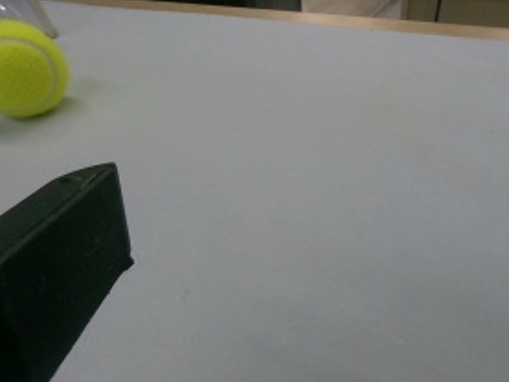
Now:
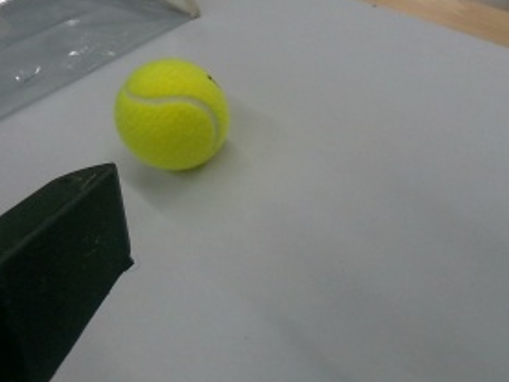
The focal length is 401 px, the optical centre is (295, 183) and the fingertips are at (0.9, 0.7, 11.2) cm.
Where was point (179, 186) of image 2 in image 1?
[21, 128]
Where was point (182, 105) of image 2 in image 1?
[16, 45]
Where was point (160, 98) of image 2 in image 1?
out of view
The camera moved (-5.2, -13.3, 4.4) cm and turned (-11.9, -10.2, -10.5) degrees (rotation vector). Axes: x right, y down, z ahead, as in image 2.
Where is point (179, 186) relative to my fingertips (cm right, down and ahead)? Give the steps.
In image 1: (21, 128)
Lens distortion: small
Without the rotation = (21, 128) rotated by (11.9, 10.2, 10.5) degrees = (123, 7)
Shift in y = 7 − 186 = -179 px
Pixels from centre = 7 − 183 = -176 px
Depth = (focal length × move down − pixels from centre × move ahead) ÷ shift = (401 × (-13.3) − (-176) × 4.4) ÷ (-179) = (-5333.3 − (-774.4)) ÷ (-179) = -4558.9 ÷ (-179) = 25.5 cm
Right of the camera = (x − centre x) × depth ÷ focal length = (179 − 295) × 25.5 ÷ 401 = -7.4 cm
Down from the camera = (y − centre y) × depth ÷ focal length = (186 − 183) × 25.5 ÷ 401 = 0.2 cm
From the fingertips = (right, down, depth) − fingertips = (-7.4, 0.2, 25.5) − (0.9, 0.7, 11.2) = (-8.3, -0.5, 14.3) cm
Between the fingers? no
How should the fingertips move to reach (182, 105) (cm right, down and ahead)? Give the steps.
In image 1: (16, 45)
Lens distortion: small
Without the rotation = (16, 45) rotated by (11.9, 10.2, 10.5) degrees = (124, -82)
Shift in y = -82 − 105 = -187 px
Pixels from centre = -82 − 183 = -265 px
Depth = (focal length × move down − pixels from centre × move ahead) ÷ shift = (401 × (-13.3) − (-265) × 4.4) ÷ (-187) = (-5333.3 − (-1166)) ÷ (-187) = -4167.3 ÷ (-187) = 22.3 cm
Right of the camera = (x − centre x) × depth ÷ focal length = (182 − 295) × 22.3 ÷ 401 = -6.3 cm
Down from the camera = (y − centre y) × depth ÷ focal length = (105 − 183) × 22.3 ÷ 401 = -4.3 cm
From the fingertips = (right, down, depth) − fingertips = (-6.3, -4.3, 22.3) − (0.9, 0.7, 11.2) = (-7.2, -5.0, 11.1) cm
Between the fingers? no
